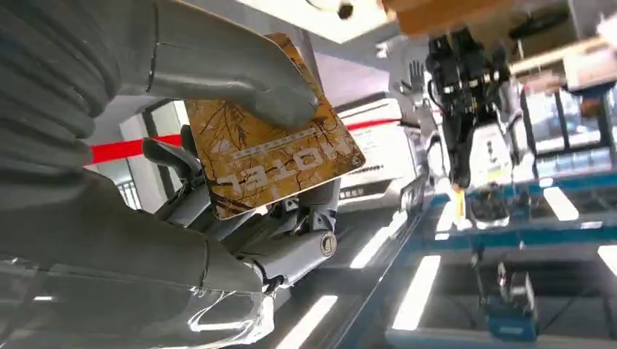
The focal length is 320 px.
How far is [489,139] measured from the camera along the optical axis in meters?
1.814

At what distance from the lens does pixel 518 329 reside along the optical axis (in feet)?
6.459

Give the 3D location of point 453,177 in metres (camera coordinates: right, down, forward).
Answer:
(0.892, 0.007, 1.938)

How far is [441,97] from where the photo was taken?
1.898 meters

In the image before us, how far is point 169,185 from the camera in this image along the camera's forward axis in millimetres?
3689

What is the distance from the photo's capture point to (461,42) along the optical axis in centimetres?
187.1

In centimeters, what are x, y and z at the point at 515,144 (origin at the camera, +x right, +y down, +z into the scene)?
(127.3, -20.0, 192.7)

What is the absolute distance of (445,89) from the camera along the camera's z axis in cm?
187.3

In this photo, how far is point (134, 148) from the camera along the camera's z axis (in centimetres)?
98.4

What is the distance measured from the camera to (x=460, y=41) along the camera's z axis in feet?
6.144

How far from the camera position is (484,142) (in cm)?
181.4

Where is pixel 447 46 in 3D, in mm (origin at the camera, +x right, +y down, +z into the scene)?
(834, -791, 1892)
